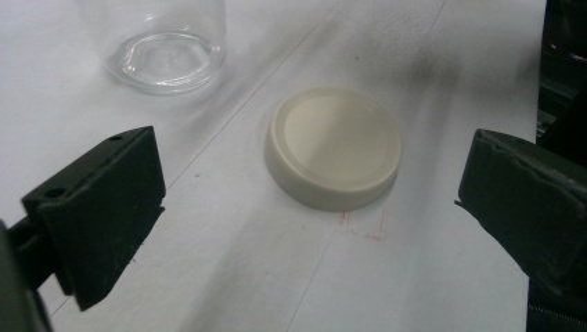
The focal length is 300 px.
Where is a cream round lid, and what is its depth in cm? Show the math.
Position in the image: (334, 147)
Opposite edges: (265, 149), (400, 149)
Span in the image = 400 - 265 = 135 px
True span ≈ 8.1 cm
Distance from the camera = focal length × true span / span in the image = 300 × 8.1 / 135 = 18.0 cm
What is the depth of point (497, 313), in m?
0.156
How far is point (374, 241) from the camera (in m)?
0.168
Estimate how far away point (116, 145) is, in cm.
7.2
